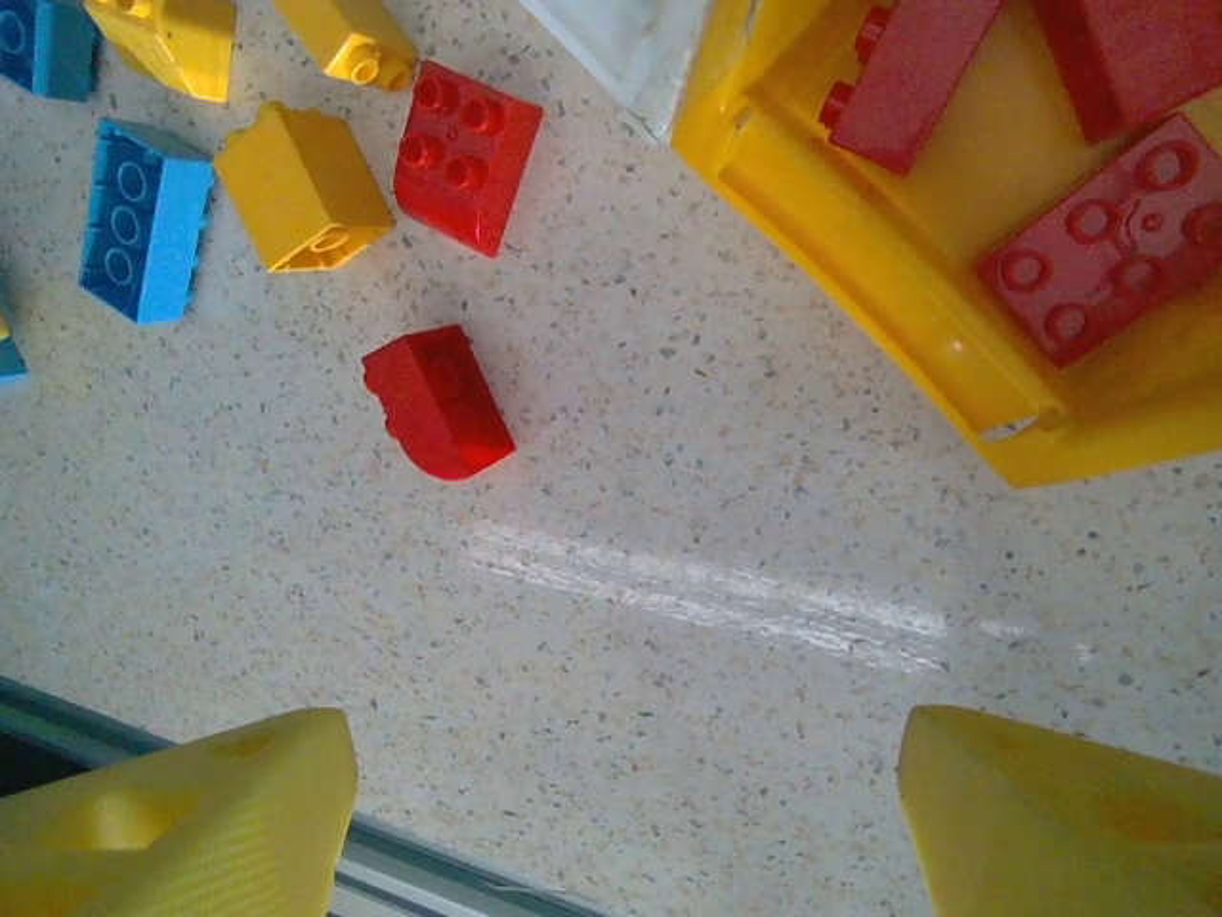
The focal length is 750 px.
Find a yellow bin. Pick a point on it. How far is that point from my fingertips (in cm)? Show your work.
Where the fingertips would meet: pixel (624, 744), depth: about 9.3 cm
Yellow bin: pixel (860, 249), depth: about 16.5 cm
Forward = object depth - fingertip depth = 16.5 - 9.3 = 7.2 cm
Right of the fingertips: about 5.3 cm
Down from the fingertips: about -8.3 cm
Straight-line distance = sqrt(forward^2 + right^2 + down^2) = sqrt(7.2^2 + 5.3^2 + (-8.3)^2) = 12.2 cm
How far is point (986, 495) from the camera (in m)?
0.208
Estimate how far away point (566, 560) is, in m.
0.264
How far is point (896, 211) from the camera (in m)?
0.171
